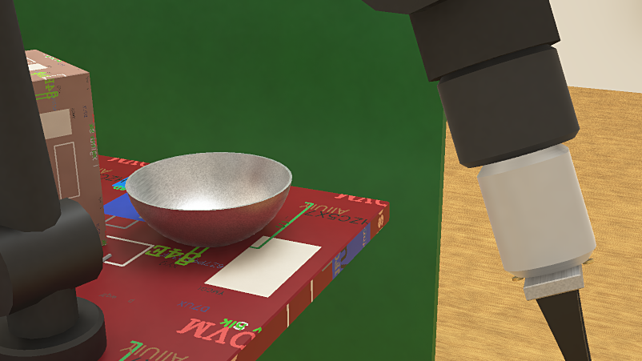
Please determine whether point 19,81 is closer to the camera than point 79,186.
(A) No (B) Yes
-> (B)
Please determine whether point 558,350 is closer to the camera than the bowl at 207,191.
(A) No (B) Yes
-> (A)
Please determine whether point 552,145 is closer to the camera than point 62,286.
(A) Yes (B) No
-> (A)
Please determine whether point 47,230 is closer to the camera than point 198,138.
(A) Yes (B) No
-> (A)
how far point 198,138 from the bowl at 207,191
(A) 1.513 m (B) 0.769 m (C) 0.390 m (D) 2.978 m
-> (C)
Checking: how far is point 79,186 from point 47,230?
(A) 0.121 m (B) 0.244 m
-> (B)
